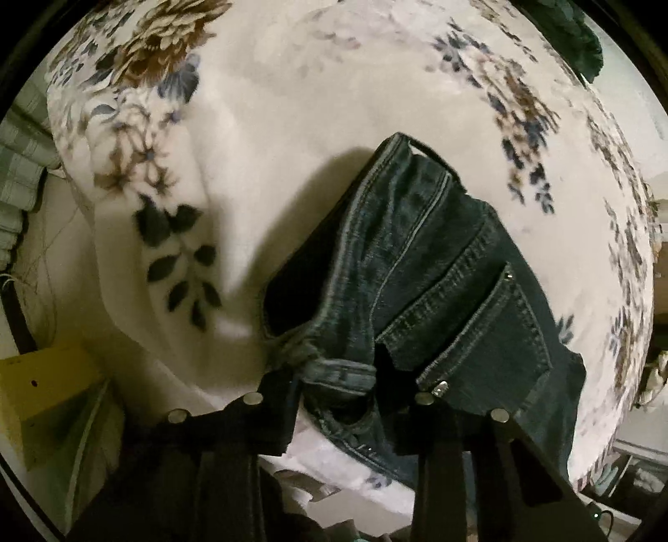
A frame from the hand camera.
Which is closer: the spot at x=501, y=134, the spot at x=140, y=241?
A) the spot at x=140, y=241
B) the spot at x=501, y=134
A
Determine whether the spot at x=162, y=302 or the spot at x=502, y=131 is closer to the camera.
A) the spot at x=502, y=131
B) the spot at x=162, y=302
B
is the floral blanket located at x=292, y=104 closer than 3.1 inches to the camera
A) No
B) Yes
A
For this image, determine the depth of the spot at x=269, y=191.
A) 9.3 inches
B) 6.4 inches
B
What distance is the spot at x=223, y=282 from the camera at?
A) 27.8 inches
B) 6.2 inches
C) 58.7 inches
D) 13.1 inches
B
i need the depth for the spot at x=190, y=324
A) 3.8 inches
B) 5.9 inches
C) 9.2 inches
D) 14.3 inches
B
